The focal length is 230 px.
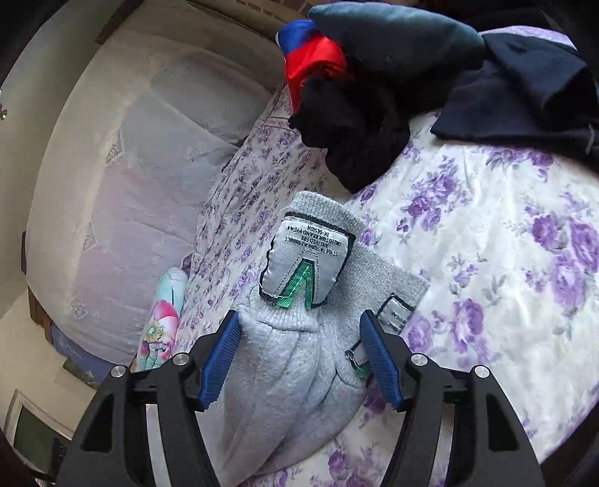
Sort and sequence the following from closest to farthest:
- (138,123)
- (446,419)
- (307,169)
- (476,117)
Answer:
(446,419), (476,117), (307,169), (138,123)

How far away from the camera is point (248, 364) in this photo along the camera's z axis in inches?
4.21

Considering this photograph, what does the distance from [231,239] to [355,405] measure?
0.601 m

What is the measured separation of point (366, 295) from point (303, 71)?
0.941 feet

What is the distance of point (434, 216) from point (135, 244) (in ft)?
3.660

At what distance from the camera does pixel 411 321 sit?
0.312 ft

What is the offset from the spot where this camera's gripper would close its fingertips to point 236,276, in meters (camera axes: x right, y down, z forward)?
(-0.121, 0.002, 0.289)

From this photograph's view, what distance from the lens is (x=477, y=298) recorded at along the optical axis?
72 millimetres

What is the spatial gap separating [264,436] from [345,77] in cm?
33.0

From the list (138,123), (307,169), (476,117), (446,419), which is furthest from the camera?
(138,123)

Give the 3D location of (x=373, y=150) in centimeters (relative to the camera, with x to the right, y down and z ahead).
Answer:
(6.6, -9.5, 18.7)

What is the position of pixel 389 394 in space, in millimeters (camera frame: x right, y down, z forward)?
(30, 47, 63)

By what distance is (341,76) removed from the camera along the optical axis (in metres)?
0.207

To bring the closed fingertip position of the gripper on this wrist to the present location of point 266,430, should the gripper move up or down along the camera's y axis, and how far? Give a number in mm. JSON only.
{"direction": "down", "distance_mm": 59}

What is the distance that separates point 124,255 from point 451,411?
1.191m

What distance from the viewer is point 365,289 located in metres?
0.122

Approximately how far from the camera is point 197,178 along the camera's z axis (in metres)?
0.788

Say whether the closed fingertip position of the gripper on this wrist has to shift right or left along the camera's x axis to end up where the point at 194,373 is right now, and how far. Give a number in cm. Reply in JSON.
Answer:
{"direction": "left", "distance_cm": 3.8}

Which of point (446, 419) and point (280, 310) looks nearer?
point (446, 419)

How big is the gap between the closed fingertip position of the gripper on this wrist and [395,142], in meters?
0.170

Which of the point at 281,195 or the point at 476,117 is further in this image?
the point at 281,195

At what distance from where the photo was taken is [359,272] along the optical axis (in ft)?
0.415

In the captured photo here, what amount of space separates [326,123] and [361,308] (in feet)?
0.580

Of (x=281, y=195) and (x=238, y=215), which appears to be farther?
(x=238, y=215)

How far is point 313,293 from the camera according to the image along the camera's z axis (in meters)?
0.118

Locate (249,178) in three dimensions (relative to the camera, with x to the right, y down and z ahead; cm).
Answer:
(-16.3, -24.8, 69.9)

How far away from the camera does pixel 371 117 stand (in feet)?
0.591
